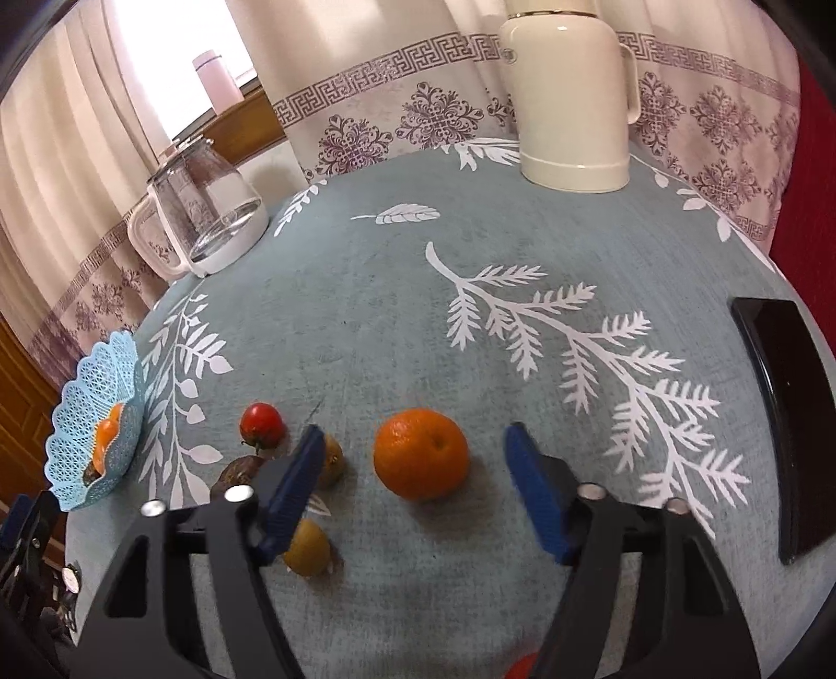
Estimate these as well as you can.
If the cherry tomato at (262, 428) swapped spots with whatever lies at the centre of the frame, would the cherry tomato at (262, 428) head left or right?
A. right
B. left
A
Between the orange at (422, 458) and the cherry tomato at (262, 428), which would max() with key set to pixel x return, the cherry tomato at (262, 428) or the orange at (422, 458)?
A. the orange
B. the cherry tomato
A
